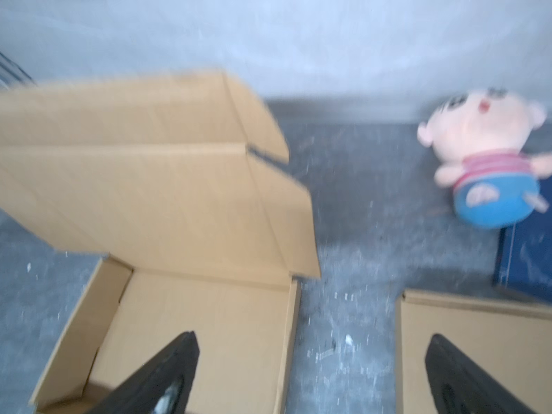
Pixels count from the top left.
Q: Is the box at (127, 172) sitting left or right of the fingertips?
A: left
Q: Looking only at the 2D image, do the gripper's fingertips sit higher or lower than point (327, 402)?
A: higher
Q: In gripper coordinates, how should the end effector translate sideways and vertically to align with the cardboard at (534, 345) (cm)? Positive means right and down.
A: [20.3, 10.9]
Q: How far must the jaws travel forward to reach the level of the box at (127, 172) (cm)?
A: 12.1
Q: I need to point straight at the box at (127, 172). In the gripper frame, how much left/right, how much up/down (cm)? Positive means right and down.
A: [-14.4, -2.8]
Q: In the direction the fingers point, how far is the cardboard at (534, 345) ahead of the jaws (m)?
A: 0.074
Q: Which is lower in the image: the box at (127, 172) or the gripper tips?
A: the gripper tips
